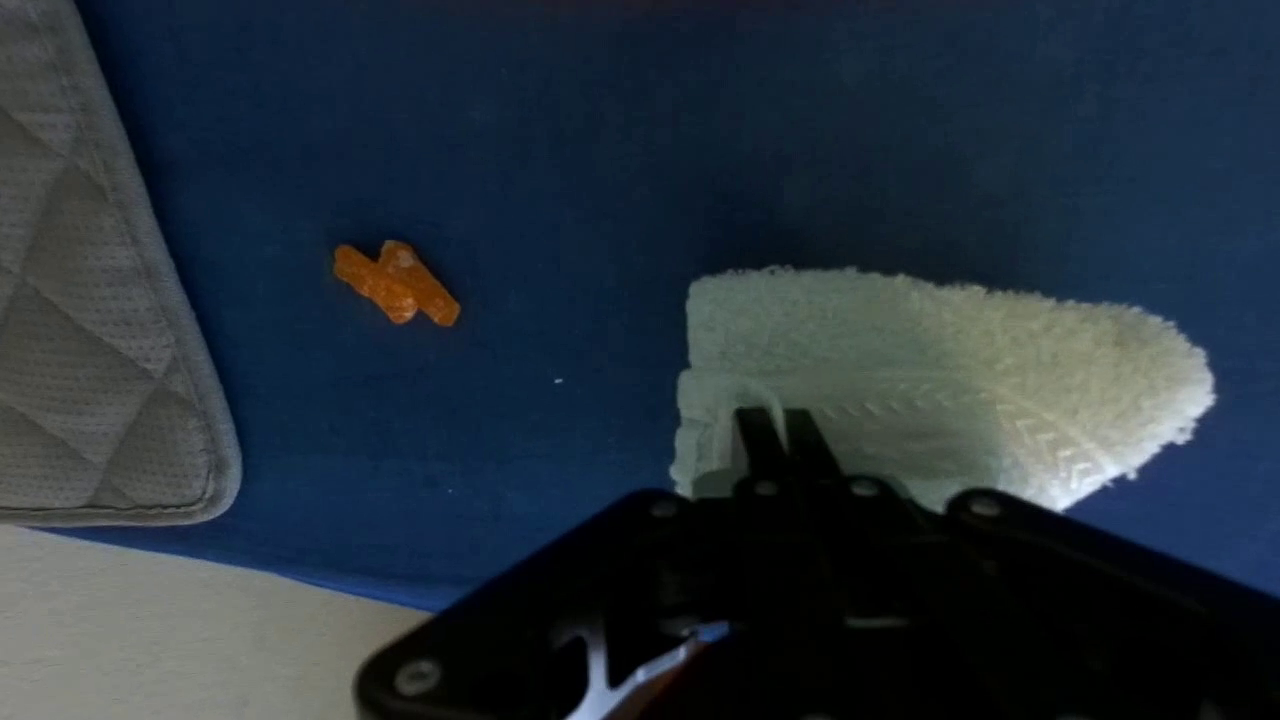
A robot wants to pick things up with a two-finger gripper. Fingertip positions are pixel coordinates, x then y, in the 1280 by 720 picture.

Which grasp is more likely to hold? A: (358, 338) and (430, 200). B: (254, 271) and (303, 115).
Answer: A

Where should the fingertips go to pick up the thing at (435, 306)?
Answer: [[374, 329], [431, 225]]

